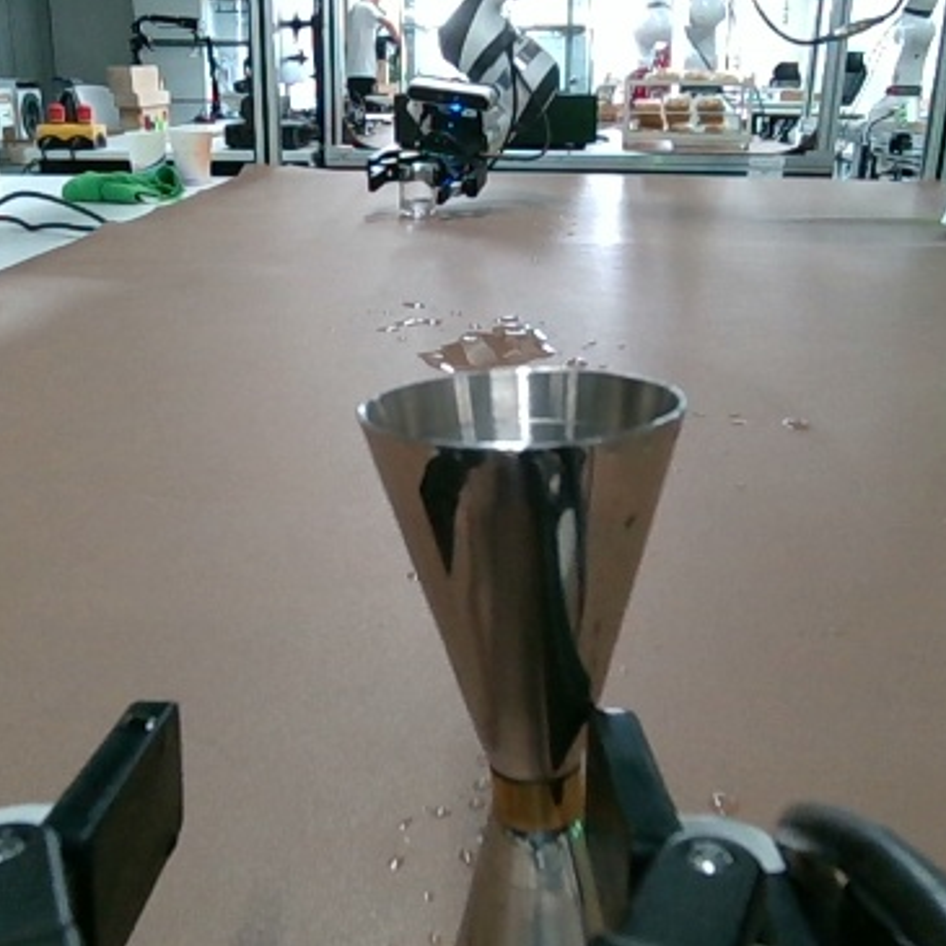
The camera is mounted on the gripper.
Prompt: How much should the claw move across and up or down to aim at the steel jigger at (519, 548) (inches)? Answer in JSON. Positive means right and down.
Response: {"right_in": 0.8, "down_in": -1.8}

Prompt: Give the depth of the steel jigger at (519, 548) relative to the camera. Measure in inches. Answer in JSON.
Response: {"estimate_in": 5.1}

